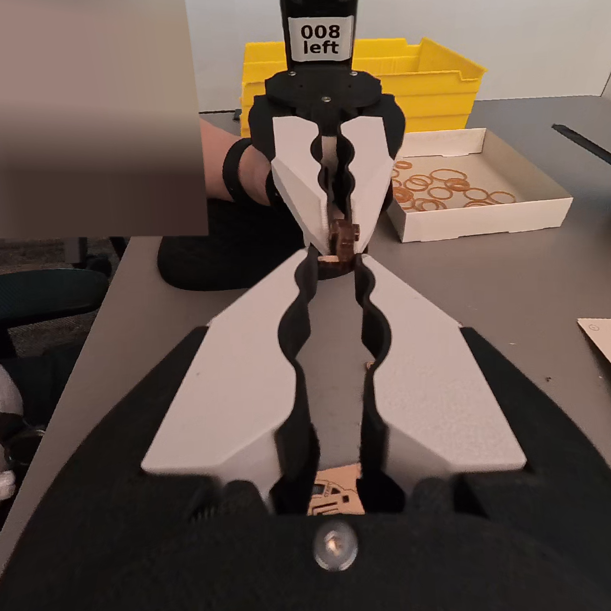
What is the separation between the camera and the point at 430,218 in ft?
1.077

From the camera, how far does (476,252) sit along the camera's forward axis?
0.331 metres

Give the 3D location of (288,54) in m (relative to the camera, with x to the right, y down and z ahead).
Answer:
(-0.008, -0.165, 0.237)

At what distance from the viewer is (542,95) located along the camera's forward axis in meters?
2.675

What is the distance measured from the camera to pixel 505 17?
232.2 cm

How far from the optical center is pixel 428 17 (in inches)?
90.80

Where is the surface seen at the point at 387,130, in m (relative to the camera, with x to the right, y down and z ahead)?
(0.048, -0.100, 0.201)

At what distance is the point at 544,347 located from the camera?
0.253m

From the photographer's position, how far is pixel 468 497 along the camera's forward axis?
6.0 cm

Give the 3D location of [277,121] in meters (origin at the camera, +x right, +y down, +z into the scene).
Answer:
(-0.014, -0.105, 0.209)

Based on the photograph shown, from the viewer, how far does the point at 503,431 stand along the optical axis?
0.220ft

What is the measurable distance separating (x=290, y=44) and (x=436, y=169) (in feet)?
0.913

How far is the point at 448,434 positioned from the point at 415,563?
0.024 meters

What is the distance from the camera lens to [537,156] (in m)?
0.465
